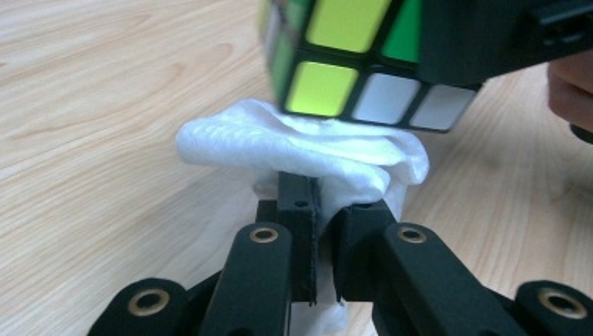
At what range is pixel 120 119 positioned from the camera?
0.17m

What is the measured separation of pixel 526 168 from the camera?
0.683ft

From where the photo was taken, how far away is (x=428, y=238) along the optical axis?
71 millimetres

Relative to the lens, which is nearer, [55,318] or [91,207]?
[55,318]

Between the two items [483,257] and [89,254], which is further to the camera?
[483,257]

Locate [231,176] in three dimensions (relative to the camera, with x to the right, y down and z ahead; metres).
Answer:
(-0.031, 0.004, 0.161)

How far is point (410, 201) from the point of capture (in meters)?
0.17

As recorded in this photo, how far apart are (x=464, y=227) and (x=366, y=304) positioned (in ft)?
0.24

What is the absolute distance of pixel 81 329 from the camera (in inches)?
4.24

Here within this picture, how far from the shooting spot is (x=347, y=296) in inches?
3.27

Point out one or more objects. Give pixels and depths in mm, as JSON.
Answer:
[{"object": "crumpled white wipe", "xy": [307, 151], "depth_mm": 89}]

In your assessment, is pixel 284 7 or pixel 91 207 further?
pixel 91 207

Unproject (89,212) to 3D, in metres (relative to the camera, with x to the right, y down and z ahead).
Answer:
(-0.085, 0.018, 0.135)

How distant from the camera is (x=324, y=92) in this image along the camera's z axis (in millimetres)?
85

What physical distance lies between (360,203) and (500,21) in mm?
49

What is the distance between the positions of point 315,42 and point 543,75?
311 millimetres

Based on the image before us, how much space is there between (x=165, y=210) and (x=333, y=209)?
0.08 meters

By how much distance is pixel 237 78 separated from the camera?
21.2cm
